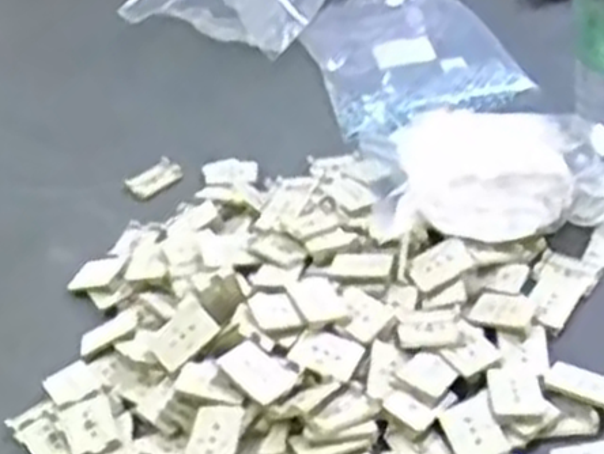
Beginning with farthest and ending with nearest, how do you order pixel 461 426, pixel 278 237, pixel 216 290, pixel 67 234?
pixel 67 234 > pixel 278 237 > pixel 216 290 > pixel 461 426

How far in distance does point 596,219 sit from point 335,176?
7.05 inches

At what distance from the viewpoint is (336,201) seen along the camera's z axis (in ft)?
2.170

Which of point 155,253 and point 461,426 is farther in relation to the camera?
point 155,253

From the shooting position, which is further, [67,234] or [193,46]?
[193,46]

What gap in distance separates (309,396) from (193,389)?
0.062 metres

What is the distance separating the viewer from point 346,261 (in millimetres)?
604

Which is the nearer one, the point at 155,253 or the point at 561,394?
the point at 561,394

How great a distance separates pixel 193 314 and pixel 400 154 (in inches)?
7.49

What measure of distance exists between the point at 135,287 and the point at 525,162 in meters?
0.261

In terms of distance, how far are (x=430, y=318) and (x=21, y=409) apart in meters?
0.241

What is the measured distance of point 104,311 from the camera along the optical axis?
636mm

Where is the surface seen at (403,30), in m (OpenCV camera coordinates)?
(0.086, -0.168, 0.835)

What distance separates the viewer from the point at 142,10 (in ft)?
2.868

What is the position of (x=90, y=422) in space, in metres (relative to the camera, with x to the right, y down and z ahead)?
(-0.117, 0.108, 0.553)

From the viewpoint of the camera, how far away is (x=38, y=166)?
0.788 m

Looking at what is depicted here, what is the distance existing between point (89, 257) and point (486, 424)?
0.989 ft

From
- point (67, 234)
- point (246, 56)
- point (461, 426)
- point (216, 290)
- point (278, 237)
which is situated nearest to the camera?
point (461, 426)

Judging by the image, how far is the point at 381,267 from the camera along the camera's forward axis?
594 millimetres

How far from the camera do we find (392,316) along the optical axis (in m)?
0.583

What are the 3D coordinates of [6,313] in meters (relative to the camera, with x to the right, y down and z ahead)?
(-0.188, 0.055, 0.634)

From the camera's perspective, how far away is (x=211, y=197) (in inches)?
26.57

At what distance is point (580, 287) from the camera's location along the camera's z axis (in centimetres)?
58.8
